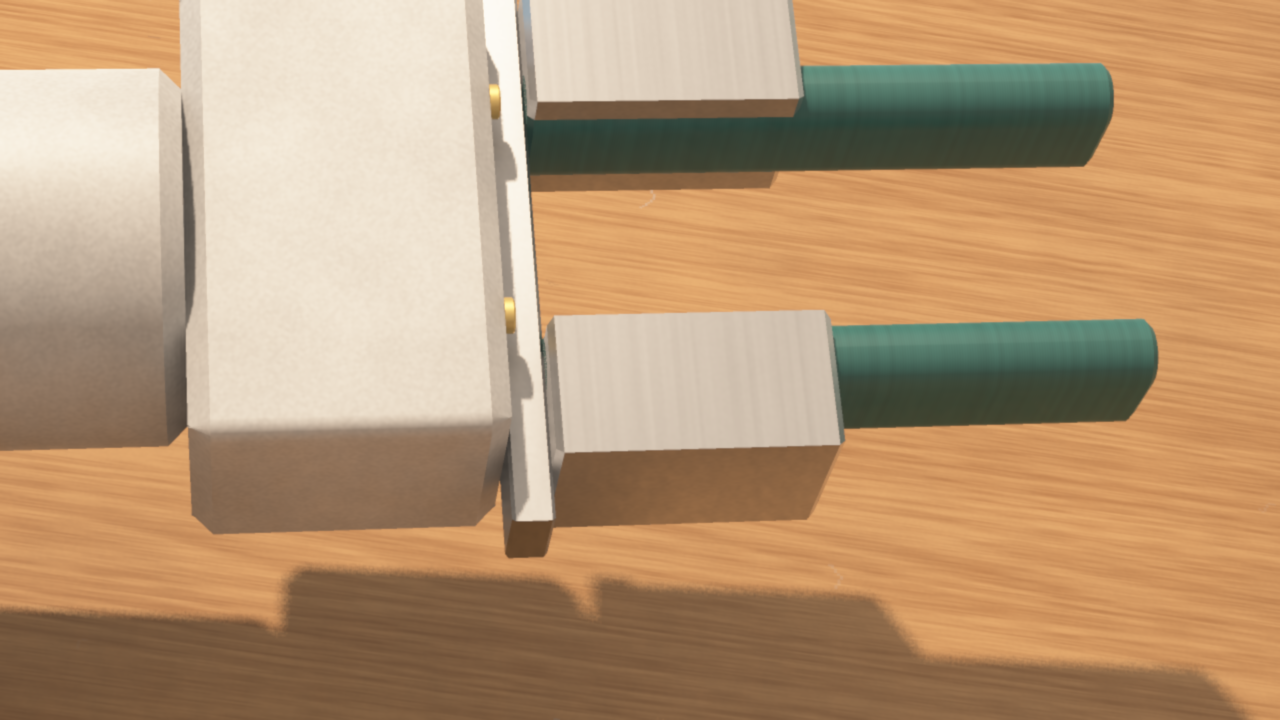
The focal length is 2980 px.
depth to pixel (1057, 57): 66 centimetres
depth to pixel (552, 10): 43 centimetres
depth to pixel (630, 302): 56 centimetres
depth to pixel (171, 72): 60 centimetres
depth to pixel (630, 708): 48 centimetres
